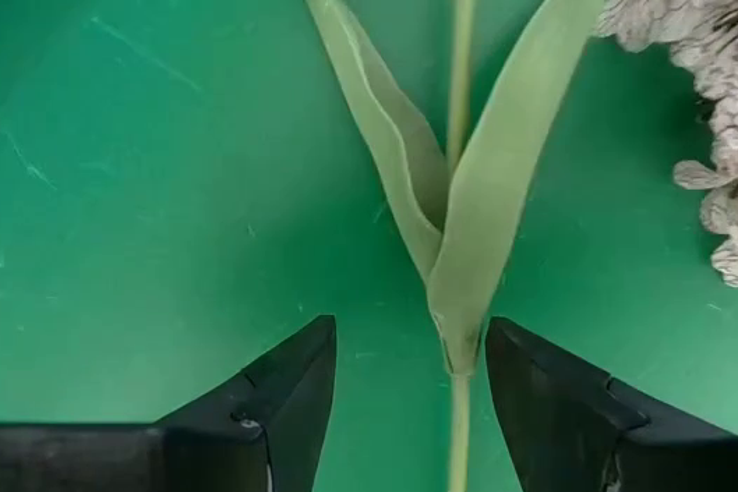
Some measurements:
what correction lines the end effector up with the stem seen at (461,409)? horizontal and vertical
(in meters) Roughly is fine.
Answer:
0.02 m to the right, then 0.04 m down.
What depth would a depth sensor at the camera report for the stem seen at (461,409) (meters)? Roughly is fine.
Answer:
Approximately 0.14 m.
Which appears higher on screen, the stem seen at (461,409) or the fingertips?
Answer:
The fingertips.
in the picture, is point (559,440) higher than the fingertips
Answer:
No.
